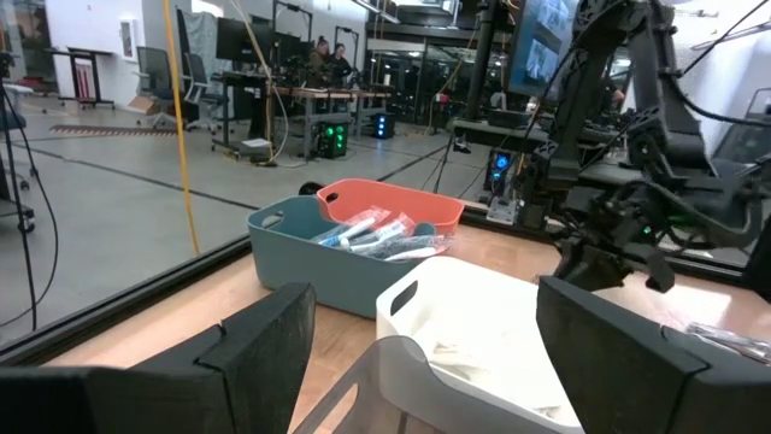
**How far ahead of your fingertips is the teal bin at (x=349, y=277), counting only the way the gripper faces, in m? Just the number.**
0.253

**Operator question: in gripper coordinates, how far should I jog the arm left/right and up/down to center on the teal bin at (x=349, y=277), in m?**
0.050 to the left / 0.132 down

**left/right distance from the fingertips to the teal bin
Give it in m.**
0.050 to the left

